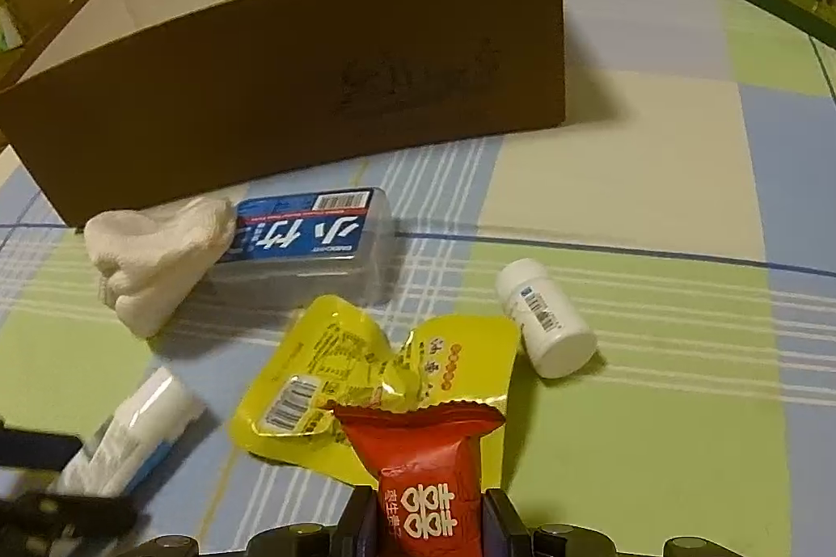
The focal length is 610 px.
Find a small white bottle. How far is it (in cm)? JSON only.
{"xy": [557, 336], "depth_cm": 22.3}
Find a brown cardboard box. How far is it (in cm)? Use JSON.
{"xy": [382, 15], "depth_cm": 26.8}
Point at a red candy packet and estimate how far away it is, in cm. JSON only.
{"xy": [422, 457], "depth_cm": 13.8}
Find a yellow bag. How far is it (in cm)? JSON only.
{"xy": [337, 355], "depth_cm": 25.1}
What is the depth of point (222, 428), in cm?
25.3
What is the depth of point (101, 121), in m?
0.296
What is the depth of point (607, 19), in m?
0.411
